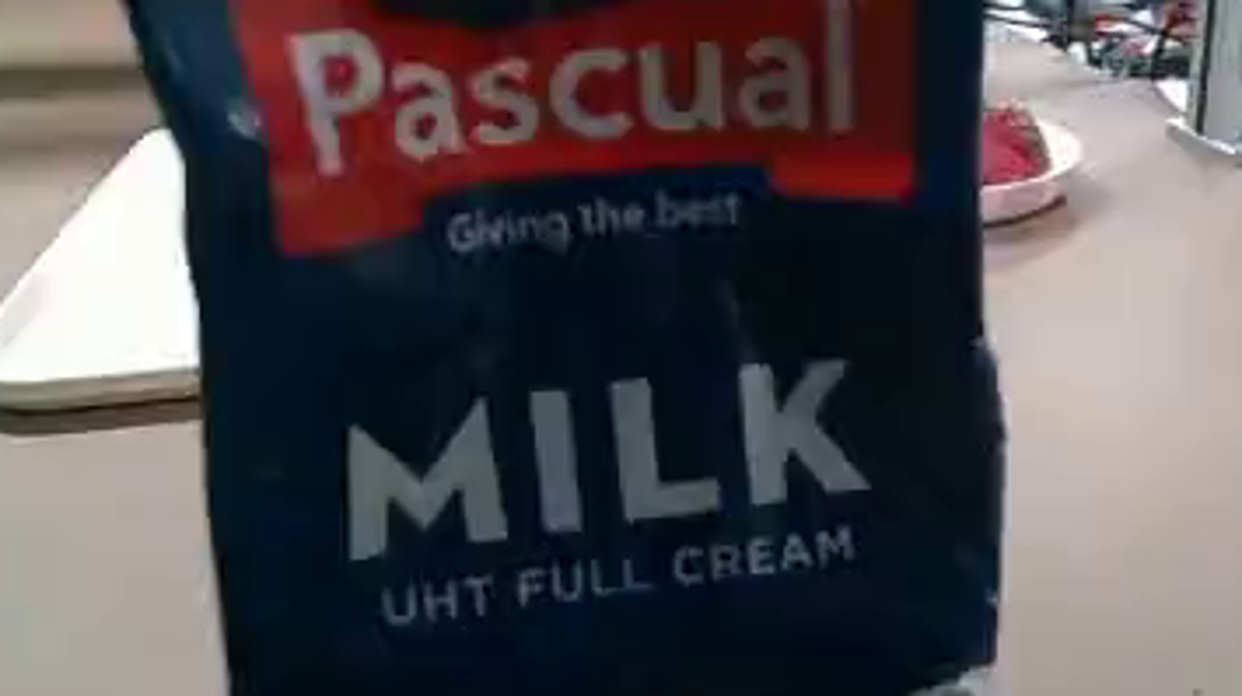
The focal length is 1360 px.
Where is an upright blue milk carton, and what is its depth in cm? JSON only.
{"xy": [614, 358], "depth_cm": 10.7}
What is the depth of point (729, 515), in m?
0.112
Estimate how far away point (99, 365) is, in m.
0.458
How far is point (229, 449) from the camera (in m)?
0.106
